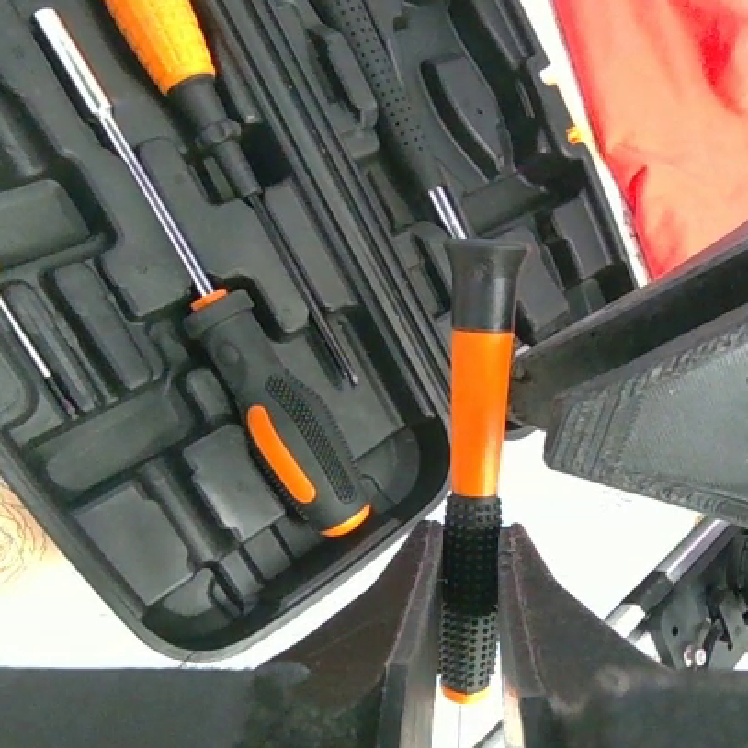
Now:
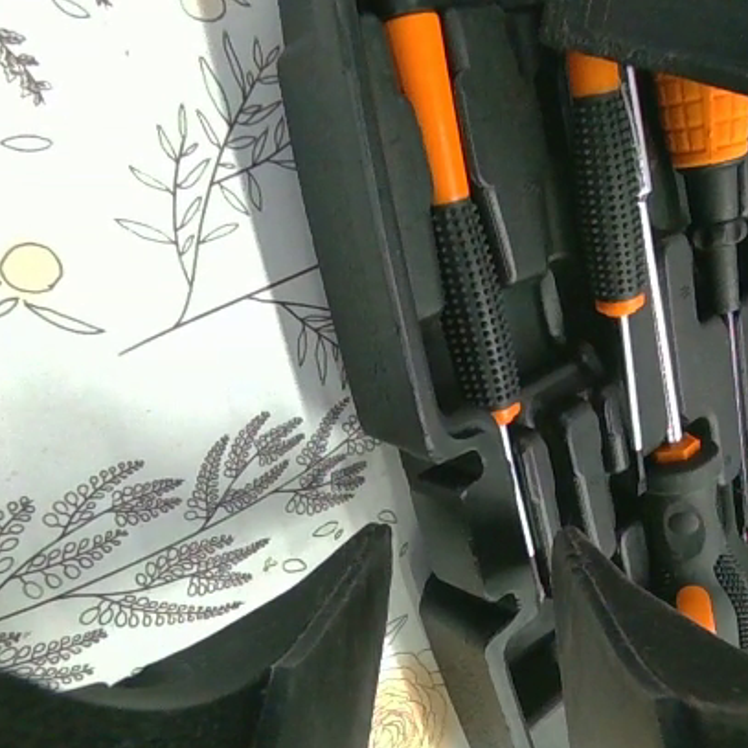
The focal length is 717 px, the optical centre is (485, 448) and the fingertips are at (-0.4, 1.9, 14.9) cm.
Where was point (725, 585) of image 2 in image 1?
[278, 400]
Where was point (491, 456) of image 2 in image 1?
out of view
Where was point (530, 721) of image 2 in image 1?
[71, 505]
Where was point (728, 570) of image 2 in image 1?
[279, 388]
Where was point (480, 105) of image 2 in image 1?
out of view
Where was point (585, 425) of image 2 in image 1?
[80, 279]
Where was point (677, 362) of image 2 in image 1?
[185, 233]
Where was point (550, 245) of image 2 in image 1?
[3, 145]
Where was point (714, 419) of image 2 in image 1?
[256, 277]
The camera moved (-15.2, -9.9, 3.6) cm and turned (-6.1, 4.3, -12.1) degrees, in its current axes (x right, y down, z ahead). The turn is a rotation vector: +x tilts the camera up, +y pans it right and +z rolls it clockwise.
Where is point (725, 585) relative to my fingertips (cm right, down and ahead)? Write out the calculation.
Same point in image 1: (278, 400)
Lens distortion: small
Without the rotation = (278, 400) rotated by (6.1, -4.3, 12.1) degrees = (238, 271)
Shift in x = 238 - 725 = -487 px
Pixels from centre = 238 - 485 = -247 px
Depth = (focal length * move right - pixels from centre * move ahead) / shift = (717 * (-15.2) - (-247) * 3.6) / (-487) = (-10898.4 - (-889.2)) / (-487) = -10009.2 / (-487) = 20.6 cm
Right of the camera = (x - centre x) * depth / focal length = (725 - 485) * 20.6 / 717 = 6.9 cm
Down from the camera = (y - centre y) * depth / focal length = (585 - 448) * 20.6 / 717 = 3.9 cm
From the fingertips = (right, down, depth) - fingertips = (6.9, 3.9, 20.6) - (-0.4, 1.9, 14.9) = (7.3, 2.0, 5.7) cm
Would closing now pinch that exact spot? no
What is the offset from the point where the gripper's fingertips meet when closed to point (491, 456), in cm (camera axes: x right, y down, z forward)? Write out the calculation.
Same point in image 1: out of view, so can't triangulate
Estimated depth ~ 14.1 cm
Right of the camera = (x - centre x) * depth / focal length = (491 - 485) * 14.1 / 717 = 0.1 cm
Down from the camera = (y - centre y) * depth / focal length = (456 - 448) * 14.1 / 717 = 0.2 cm
From the fingertips = (right, down, depth) - fingertips = (0.1, 0.2, 14.1) - (-0.4, 1.9, 14.9) = (0.5, -1.7, -0.8) cm
Would closing now pinch that exact spot? maybe
